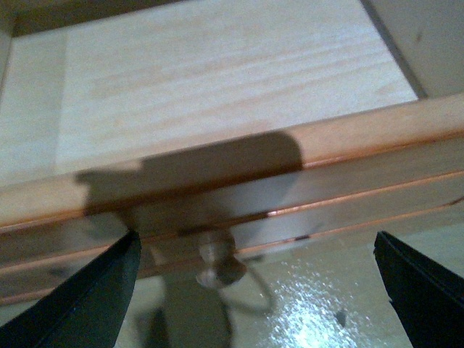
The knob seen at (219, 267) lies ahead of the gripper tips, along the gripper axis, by 1.0 cm.
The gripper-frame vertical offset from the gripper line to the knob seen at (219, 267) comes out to 2.4 cm down.
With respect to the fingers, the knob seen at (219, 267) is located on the left.
